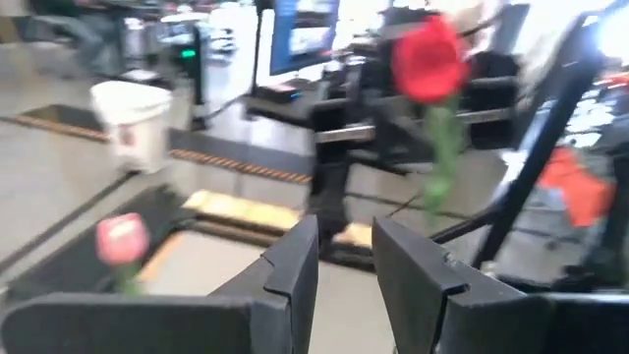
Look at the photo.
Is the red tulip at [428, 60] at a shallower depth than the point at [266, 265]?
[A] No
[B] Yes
A
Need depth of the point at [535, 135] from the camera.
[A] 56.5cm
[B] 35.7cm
A
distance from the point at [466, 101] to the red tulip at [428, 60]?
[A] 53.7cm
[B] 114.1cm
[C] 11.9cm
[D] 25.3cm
C
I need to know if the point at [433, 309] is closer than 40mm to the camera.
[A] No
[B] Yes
A
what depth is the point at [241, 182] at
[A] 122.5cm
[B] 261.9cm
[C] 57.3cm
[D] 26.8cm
B
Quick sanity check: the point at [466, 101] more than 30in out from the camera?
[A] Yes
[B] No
B
